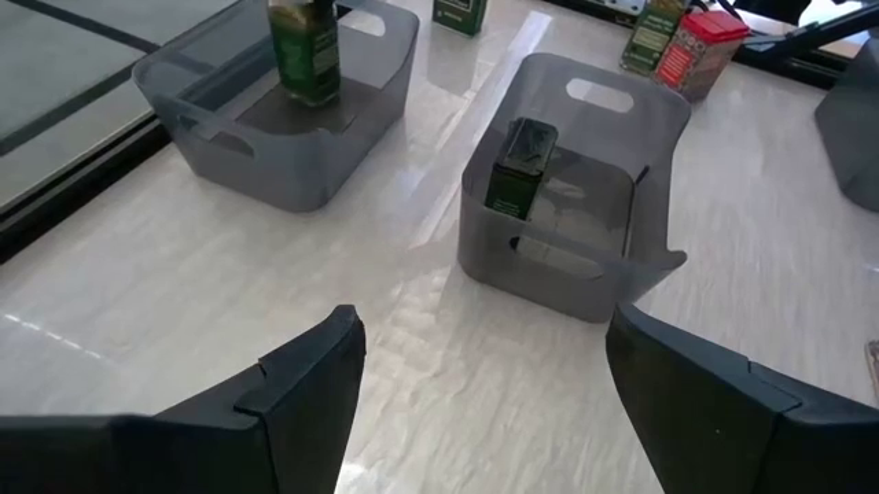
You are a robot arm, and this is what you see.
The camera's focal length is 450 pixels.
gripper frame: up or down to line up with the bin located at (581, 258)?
down
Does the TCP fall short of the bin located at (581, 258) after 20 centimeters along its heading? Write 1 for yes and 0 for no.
0
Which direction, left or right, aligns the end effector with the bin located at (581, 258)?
right
